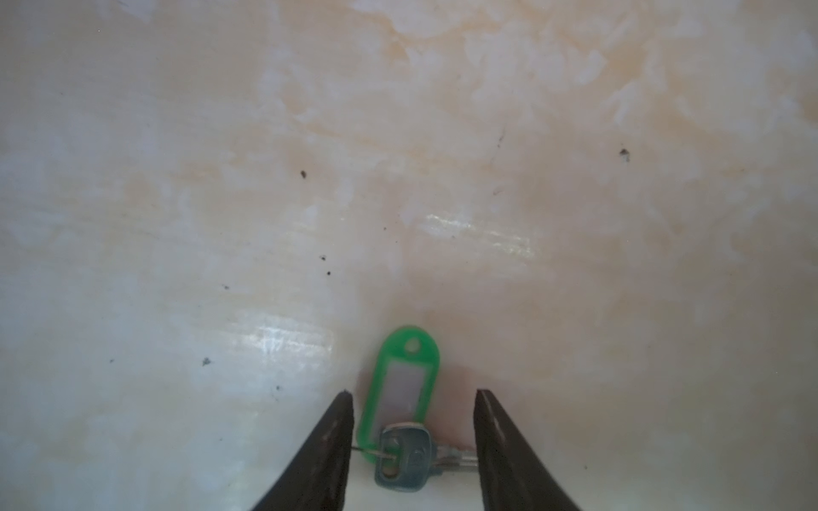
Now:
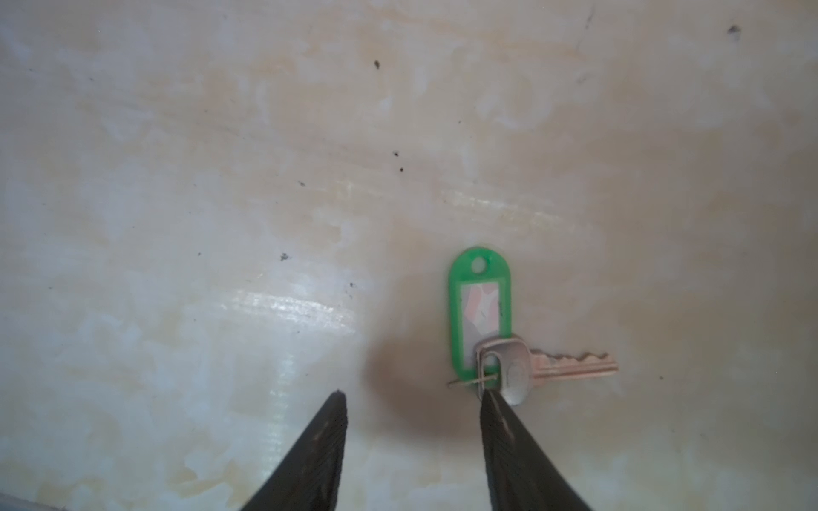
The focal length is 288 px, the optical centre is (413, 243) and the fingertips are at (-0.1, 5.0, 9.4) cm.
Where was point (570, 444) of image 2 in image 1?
out of view
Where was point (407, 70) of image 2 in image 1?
[333, 180]
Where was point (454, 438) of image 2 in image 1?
out of view
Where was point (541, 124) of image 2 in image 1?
[461, 231]
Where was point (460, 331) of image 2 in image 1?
[377, 404]
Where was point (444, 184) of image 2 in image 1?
[371, 287]
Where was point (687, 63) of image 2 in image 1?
[587, 180]
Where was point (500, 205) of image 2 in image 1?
[426, 305]
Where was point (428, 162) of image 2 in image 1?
[355, 266]
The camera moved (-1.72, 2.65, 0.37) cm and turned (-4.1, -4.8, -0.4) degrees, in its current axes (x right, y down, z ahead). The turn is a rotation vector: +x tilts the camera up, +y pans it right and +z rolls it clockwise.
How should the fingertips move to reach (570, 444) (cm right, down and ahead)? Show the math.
Match in image 1: out of view, so can't triangulate
Estimated depth ~ 11.1 cm
Right of the camera ~ 6.1 cm
Down from the camera ~ 7.3 cm
From the fingertips = (right, down, depth) - fingertips = (6.1, 7.3, 11.1) - (-0.1, 5.0, 9.4) = (6.2, 2.3, 1.7) cm
If I closed now, would that point be between the fingertips? no
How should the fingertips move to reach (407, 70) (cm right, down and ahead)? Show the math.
Match in image 1: (333, 180)
Lens distortion: small
Without the rotation = (333, 180) rotated by (4.1, 4.8, 0.4) degrees = (358, 159)
Shift in y = 159 - 70 = 89 px
Pixels from centre = 159 - 243 = -84 px
Depth = (focal length * move down - pixels from centre * move ahead) / shift = (288 * 2.65 - (-84) * 0.37) / 89 = (763.2 - (-31.08)) / 89 = 794.28 / 89 = 8.9 cm
Right of the camera ~ -0.2 cm
Down from the camera ~ -5.1 cm
From the fingertips = (right, down, depth) - fingertips = (-0.2, -5.1, 8.9) - (-0.1, 5.0, 9.4) = (-0.1, -10.1, -0.5) cm
If I closed now, would that point be between the fingertips? no
